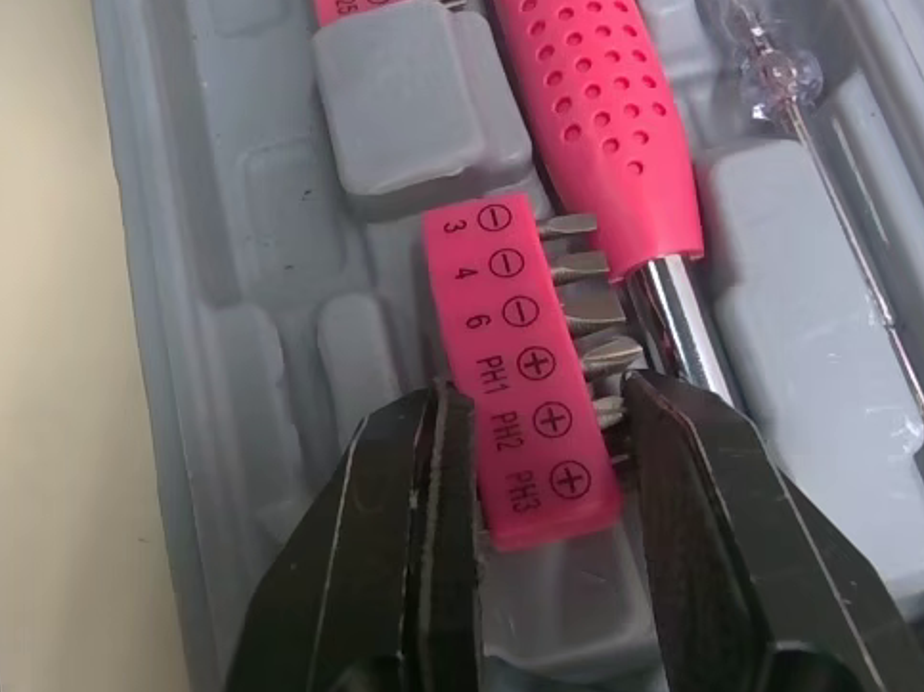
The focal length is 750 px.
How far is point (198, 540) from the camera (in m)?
0.101
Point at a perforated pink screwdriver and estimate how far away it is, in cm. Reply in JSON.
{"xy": [594, 86], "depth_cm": 11.4}
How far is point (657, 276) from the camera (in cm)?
10.9
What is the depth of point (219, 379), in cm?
10.7
